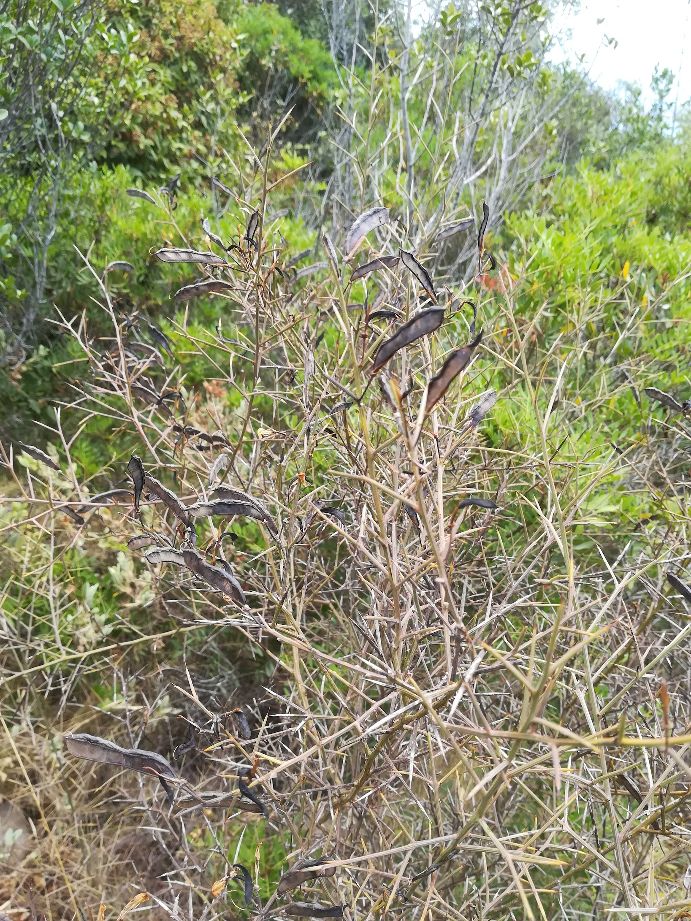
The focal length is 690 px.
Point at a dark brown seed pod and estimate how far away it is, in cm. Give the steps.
Location: (118, 755)
Opposite edges: (63, 737), (176, 773)
Size in the image = √((176 - 63)² + (773 - 737)²) = 119 px
True size ≈ 3.7 cm
Depth = focal length × true size / size in the image = 690 × 3.7 / 119 = 21.5 cm
